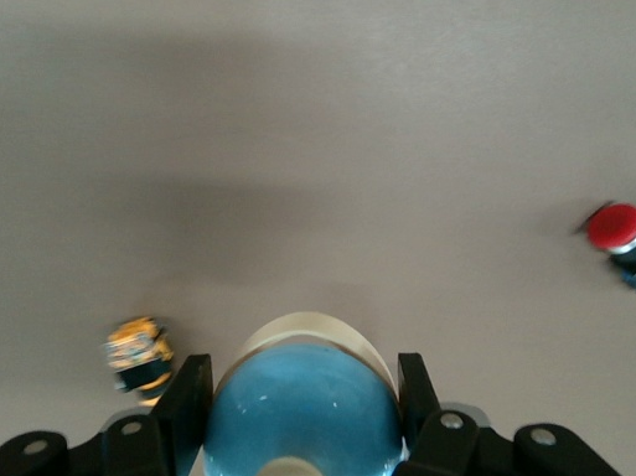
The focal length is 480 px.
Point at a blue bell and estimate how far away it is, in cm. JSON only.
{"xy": [303, 419], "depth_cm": 12.3}
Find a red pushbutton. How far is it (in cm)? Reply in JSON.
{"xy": [632, 247], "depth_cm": 33.2}
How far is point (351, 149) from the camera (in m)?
0.332
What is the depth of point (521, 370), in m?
0.393
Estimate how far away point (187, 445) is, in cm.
12.9
